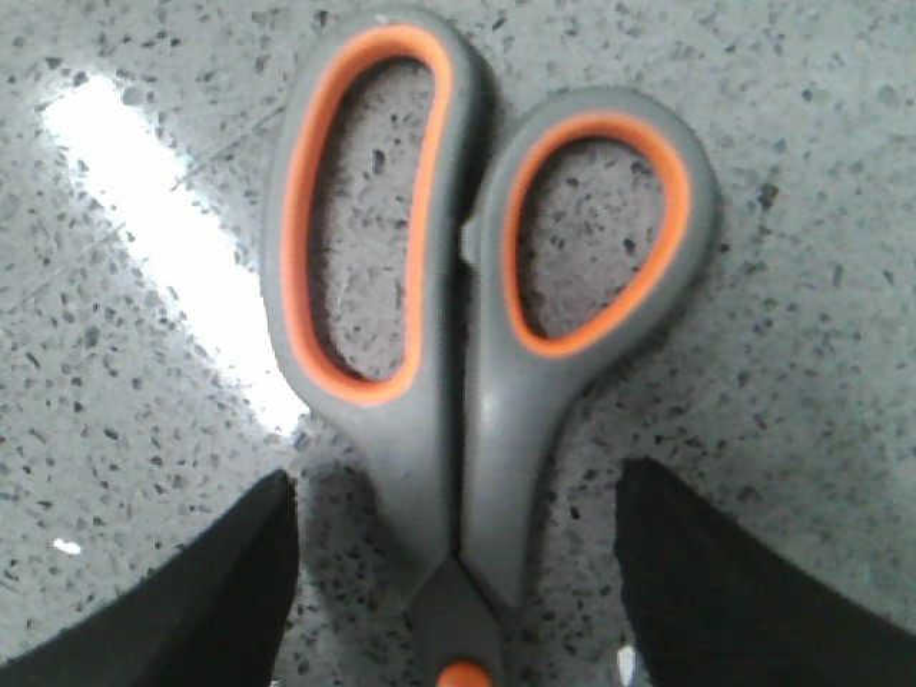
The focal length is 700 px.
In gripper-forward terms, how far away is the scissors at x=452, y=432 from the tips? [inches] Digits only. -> 0.5
